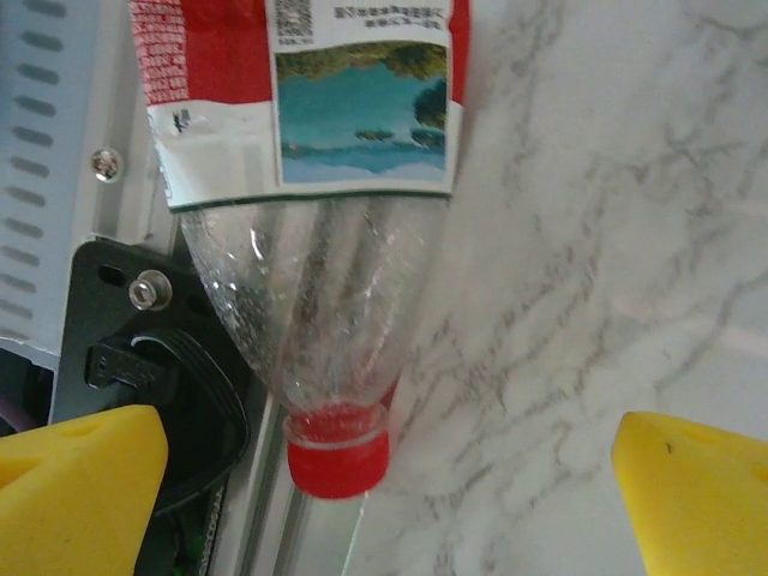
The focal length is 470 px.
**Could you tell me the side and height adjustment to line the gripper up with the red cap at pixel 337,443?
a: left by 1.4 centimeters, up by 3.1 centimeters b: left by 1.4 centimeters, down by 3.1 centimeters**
b

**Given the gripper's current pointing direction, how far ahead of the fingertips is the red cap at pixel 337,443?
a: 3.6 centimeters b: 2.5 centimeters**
b

